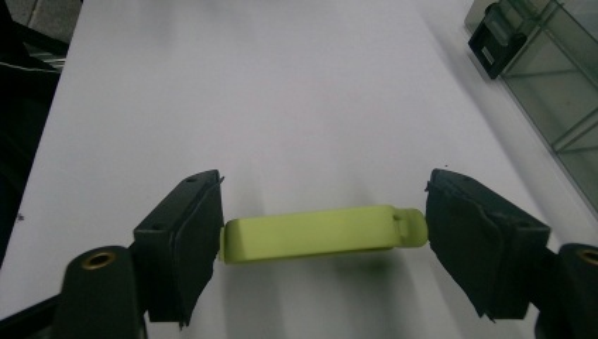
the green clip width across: 1 cm
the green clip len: 6 cm
